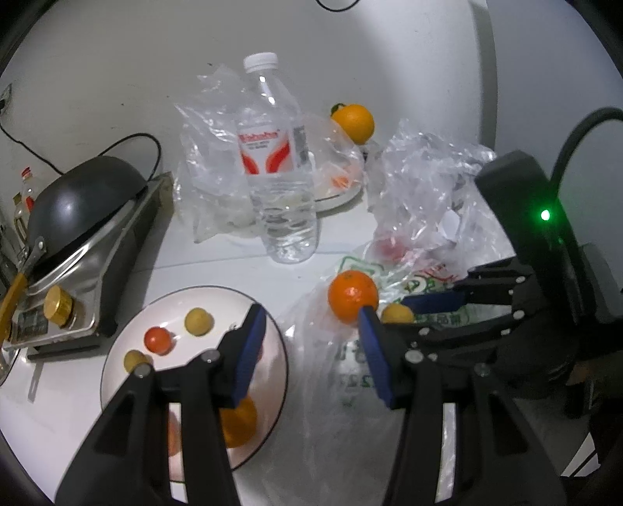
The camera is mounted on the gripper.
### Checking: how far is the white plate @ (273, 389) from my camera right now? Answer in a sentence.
The white plate @ (273, 389) lies at roughly 138 millimeters from the camera.

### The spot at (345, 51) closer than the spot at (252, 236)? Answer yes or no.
no

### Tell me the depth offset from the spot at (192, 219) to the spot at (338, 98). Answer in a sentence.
Along the optical axis, the spot at (338, 98) is offset behind the spot at (192, 219) by 167 millimeters.

